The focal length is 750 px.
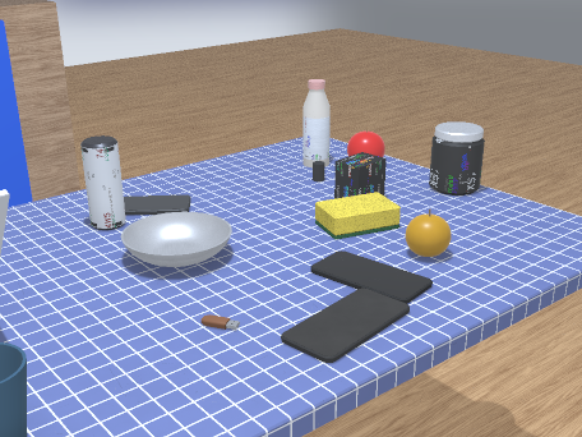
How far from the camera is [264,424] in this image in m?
0.69

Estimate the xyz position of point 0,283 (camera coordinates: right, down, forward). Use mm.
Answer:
(-378, 84, 962)

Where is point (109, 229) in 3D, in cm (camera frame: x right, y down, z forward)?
(-27.4, 1.6, 111.9)

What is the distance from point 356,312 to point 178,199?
0.46m

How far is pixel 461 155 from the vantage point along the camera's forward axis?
1.22 meters

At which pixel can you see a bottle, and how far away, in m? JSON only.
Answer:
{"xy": [315, 124], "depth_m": 1.358}

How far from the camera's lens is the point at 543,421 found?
1649 mm

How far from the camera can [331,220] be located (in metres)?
1.08

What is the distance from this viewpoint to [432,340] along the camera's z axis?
0.83 m

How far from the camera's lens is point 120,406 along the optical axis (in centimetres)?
71.4

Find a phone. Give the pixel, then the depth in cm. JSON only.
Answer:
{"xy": [156, 205], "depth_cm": 119.5}

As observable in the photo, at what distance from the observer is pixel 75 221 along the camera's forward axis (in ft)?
3.79

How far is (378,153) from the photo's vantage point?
1360 millimetres
